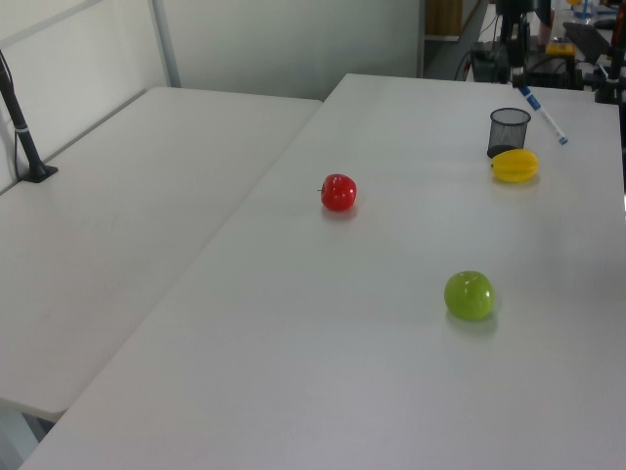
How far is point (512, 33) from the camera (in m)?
1.004
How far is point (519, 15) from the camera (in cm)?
100.3
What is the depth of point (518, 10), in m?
1.000
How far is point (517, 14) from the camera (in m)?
1.003
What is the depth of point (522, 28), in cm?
102.1
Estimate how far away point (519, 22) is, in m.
1.006
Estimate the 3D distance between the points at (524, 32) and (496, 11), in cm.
6.1
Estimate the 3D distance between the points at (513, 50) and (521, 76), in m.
0.067
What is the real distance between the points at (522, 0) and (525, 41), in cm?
7.0
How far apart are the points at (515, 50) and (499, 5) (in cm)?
8.3
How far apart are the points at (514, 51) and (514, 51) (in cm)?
0.2
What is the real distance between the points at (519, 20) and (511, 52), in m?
0.053
